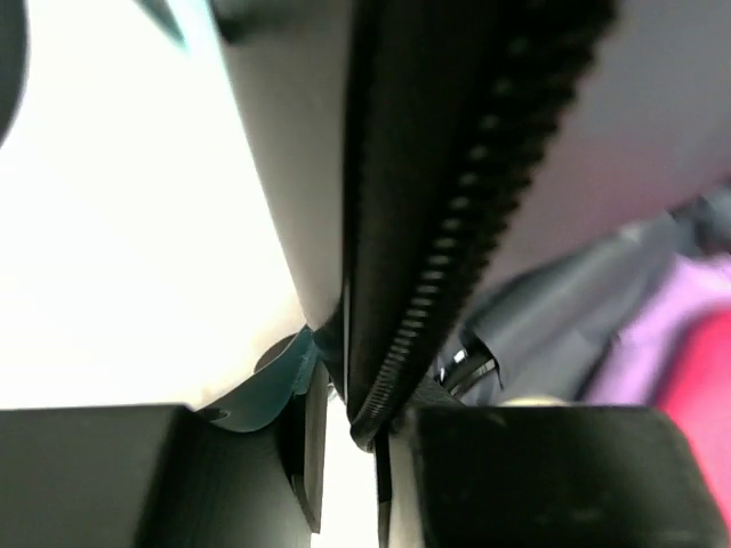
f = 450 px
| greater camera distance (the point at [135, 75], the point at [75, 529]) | The point at [135, 75]. |
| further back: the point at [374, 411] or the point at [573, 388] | The point at [573, 388]. |
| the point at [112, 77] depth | 259 mm. |
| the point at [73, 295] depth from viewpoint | 337 mm. |
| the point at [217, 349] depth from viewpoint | 477 mm. |
